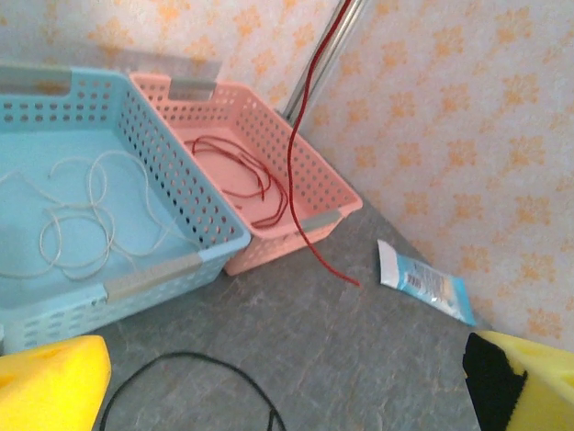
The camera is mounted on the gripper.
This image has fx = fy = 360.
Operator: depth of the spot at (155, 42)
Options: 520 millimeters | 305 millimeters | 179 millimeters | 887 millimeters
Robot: 520 millimeters
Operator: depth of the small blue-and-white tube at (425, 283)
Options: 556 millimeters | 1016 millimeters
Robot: 556 millimeters
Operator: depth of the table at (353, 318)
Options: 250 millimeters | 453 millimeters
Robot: 453 millimeters
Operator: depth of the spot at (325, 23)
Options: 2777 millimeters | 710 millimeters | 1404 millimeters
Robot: 710 millimeters
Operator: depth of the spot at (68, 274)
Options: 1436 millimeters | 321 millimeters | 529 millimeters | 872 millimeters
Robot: 321 millimeters
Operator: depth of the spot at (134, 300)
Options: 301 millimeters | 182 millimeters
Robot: 301 millimeters
